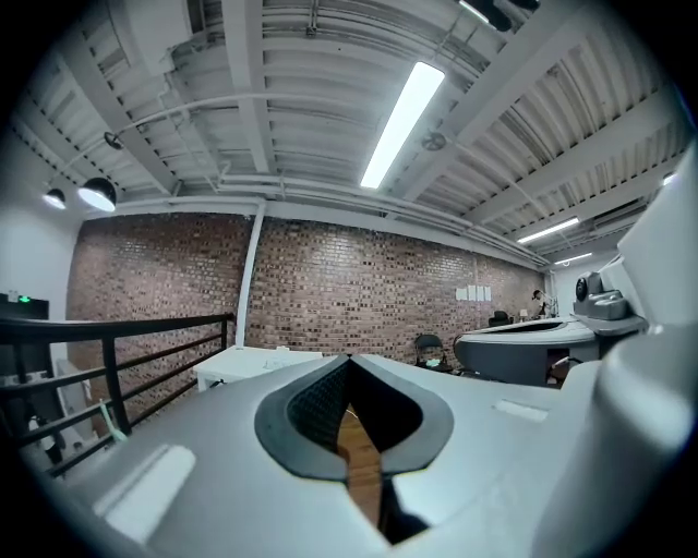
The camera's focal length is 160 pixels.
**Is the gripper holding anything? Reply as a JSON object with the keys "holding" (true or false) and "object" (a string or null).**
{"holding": false, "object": null}

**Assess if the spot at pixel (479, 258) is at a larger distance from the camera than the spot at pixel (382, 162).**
yes

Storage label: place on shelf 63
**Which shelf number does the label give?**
The label gives shelf 63.

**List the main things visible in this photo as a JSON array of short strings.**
["brick wall", "white ceiling with beams and pipes", "ceiling strip lights", "hanging lamps", "black railing", "white tables", "dark chair", "sheets of paper on the wall", "dark gripper jaws"]

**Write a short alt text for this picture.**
A fisheye view from a robot's gripper of a room with a brick wall, a black railing and a white beamed ceiling.

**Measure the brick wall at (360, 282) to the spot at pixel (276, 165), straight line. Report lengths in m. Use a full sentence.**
The brick wall at (360, 282) and the spot at pixel (276, 165) sit about 1.98 m from each other.

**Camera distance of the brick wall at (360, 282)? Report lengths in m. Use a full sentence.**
Seen from the camera, the brick wall at (360, 282) lies at a depth of 2.27 m.

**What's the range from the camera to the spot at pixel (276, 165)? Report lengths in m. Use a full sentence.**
The range from the camera to the spot at pixel (276, 165) is 1.83 m.

